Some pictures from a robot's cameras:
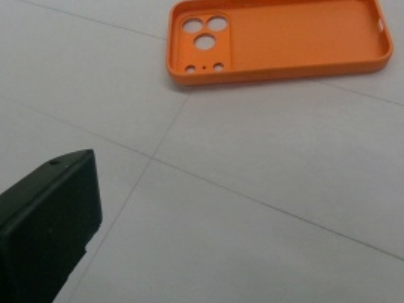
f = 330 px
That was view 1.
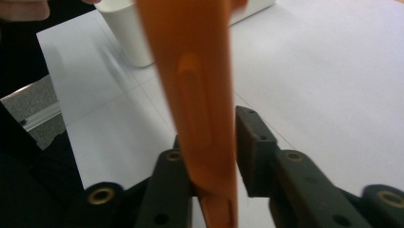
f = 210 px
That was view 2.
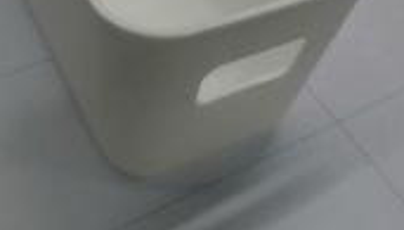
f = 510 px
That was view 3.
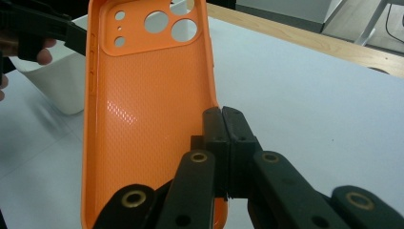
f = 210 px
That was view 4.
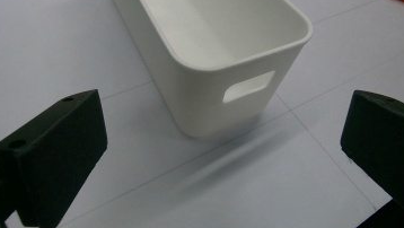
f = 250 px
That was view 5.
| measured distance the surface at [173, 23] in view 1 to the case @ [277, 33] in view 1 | 3.2 in |
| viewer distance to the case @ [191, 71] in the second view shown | 1.8 in |
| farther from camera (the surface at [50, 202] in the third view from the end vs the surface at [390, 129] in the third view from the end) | the surface at [390, 129] in the third view from the end |
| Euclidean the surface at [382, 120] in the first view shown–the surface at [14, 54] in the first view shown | 11.4 in |
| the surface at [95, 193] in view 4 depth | 5.3 in |
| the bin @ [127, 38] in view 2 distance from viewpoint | 9.9 in |
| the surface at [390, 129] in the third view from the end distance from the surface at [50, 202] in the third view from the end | 6.2 in |
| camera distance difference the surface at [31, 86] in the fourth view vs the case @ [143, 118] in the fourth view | 9.1 in |
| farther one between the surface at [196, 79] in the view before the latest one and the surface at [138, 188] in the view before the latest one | the surface at [196, 79] in the view before the latest one |
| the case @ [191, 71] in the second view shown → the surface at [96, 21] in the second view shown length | 16.9 in |
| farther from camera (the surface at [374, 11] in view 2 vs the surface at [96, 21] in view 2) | the surface at [96, 21] in view 2 |
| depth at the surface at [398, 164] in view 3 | 9.3 in |
